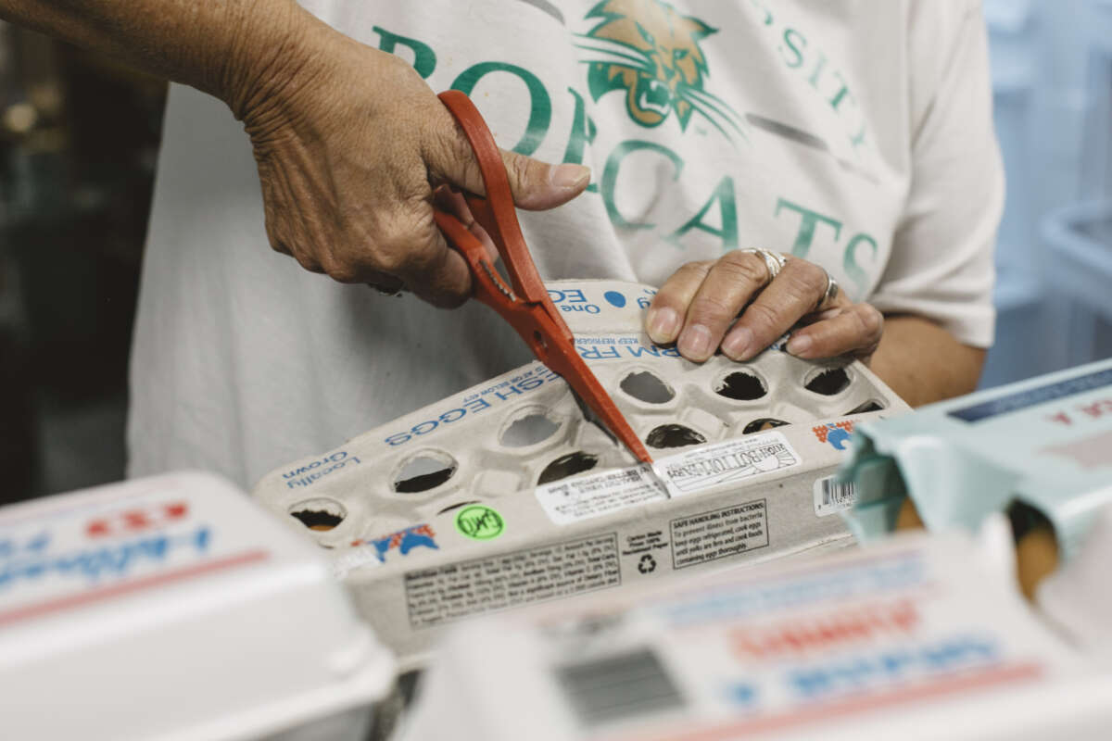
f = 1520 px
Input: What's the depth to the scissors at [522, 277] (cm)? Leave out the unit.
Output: 74.9
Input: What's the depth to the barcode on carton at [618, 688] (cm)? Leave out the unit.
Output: 47.6
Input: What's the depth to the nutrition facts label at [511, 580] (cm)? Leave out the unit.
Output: 63.3
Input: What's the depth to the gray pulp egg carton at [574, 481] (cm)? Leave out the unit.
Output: 66.9
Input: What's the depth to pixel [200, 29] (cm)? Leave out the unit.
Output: 74.7
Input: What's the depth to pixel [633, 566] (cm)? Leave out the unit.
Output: 65.6
